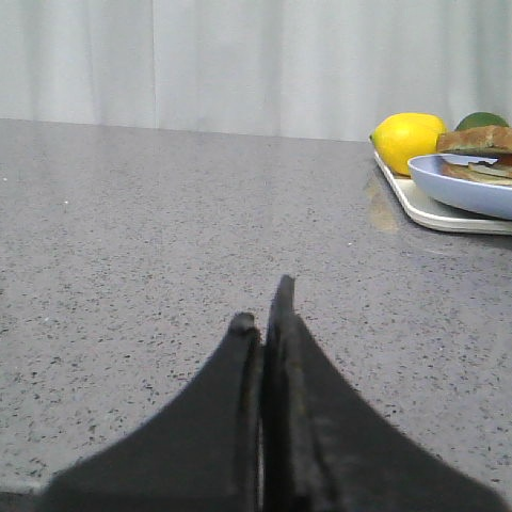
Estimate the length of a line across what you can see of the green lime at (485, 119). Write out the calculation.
Real span ~ 5.0 cm
Edge pixels: (460, 122), (503, 118)
Span in pixels = sqrt((503 - 460)**2 + (122 - 118)**2) = 43 px
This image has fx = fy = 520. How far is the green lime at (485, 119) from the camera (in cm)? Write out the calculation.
Distance = focal length * real span / span in pixels = 520 * 5.0 / 43 = 60.5 cm
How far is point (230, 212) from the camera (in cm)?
46.9
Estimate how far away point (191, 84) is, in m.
0.759
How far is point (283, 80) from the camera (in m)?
0.752
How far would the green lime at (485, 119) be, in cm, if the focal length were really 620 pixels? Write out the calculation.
Distance = focal length * real span / span in pixels = 620 * 5.0 / 43 = 72.1 cm
